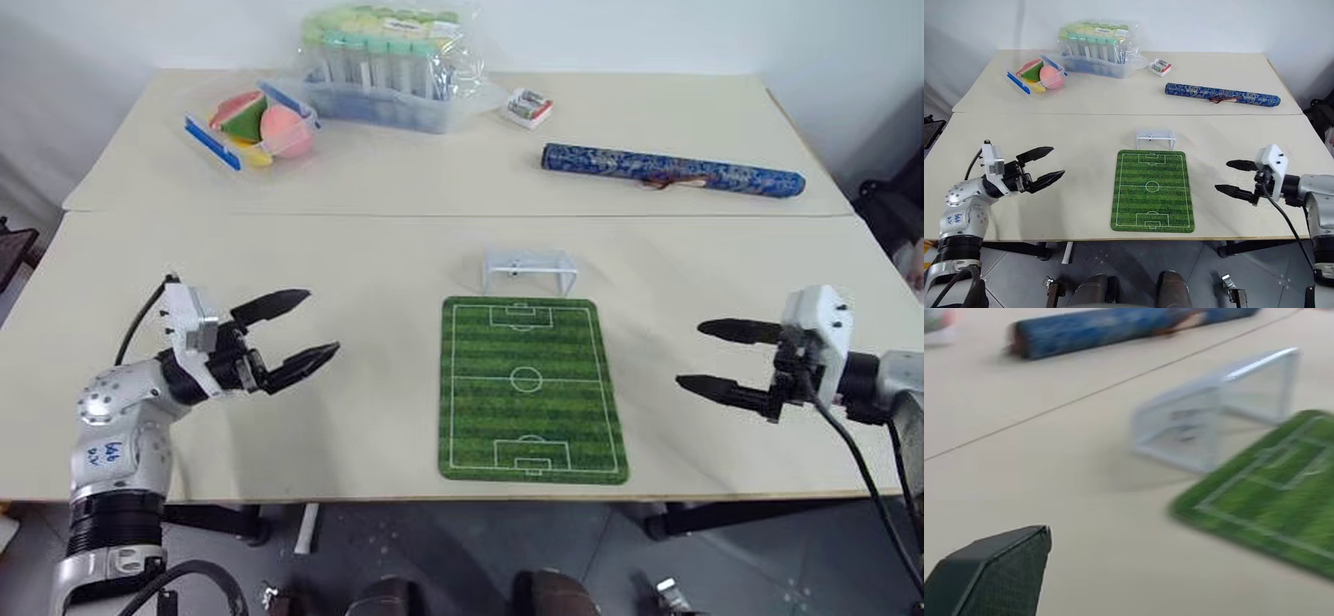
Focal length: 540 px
From pixel (1176,368), how far is pixel (1003,558) in mm? Number only.
441
From pixel (1285,323), how far is pixel (1068,417) in mm? Number only.
412
From pixel (1129,318), how far is pixel (1097,356) in mm? Number only.
61
